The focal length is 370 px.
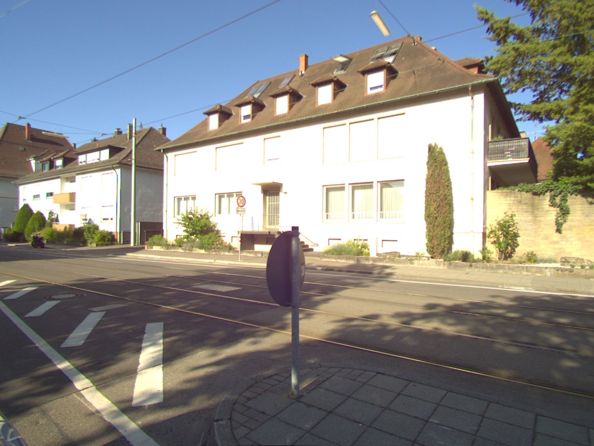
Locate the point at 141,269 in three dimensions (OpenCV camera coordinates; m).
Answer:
(-5.44, 1.57, 12.71)

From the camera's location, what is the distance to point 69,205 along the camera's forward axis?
127ft

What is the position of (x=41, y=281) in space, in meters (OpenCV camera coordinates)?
(-6.69, 1.48, 9.36)

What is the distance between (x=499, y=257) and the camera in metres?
16.1

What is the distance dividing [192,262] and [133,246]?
48.8 feet

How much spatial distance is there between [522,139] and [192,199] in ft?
67.4

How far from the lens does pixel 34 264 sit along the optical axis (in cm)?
1385

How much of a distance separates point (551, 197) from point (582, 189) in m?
1.00

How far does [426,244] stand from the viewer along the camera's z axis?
16.5 m

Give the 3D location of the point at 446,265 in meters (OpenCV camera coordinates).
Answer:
(5.83, 1.61, 14.83)

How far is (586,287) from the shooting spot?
11.1 metres

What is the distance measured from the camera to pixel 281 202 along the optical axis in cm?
2184

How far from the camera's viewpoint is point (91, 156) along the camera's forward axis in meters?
36.7

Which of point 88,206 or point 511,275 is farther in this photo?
point 88,206

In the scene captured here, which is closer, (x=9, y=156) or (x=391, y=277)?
(x=391, y=277)

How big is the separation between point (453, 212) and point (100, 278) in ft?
46.0

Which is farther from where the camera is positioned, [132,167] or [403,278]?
[132,167]

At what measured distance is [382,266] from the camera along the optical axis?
15.7m

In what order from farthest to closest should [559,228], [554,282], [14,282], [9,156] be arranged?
[9,156] > [559,228] > [554,282] > [14,282]

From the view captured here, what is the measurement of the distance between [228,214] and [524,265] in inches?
662

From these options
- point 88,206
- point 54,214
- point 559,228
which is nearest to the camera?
point 559,228

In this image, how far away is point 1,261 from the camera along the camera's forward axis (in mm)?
14694

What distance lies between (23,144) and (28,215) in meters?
22.4
